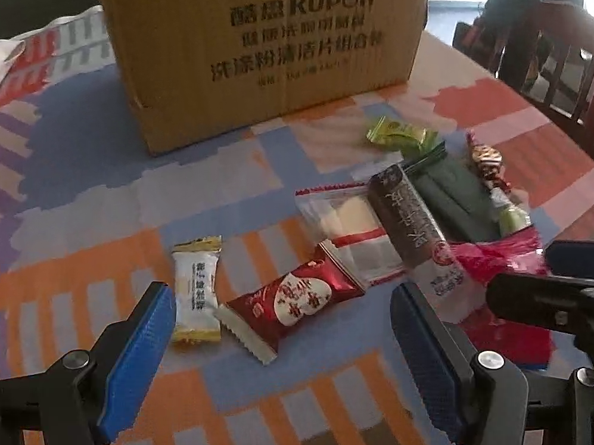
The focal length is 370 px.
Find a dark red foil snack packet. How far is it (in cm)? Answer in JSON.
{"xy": [265, 315], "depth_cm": 14.9}
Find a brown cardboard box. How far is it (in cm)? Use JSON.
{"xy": [249, 11], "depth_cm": 19.1}
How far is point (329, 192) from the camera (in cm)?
20.7
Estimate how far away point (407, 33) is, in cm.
25.7
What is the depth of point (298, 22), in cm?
21.1
